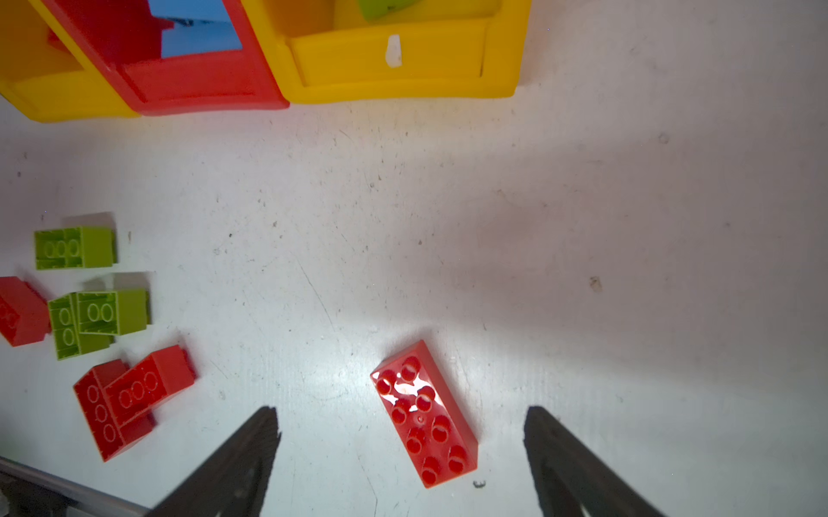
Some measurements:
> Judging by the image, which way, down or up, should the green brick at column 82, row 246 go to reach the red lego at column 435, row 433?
Down
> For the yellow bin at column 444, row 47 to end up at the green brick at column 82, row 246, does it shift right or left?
Left
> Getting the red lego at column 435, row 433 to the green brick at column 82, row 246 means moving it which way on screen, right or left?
Left
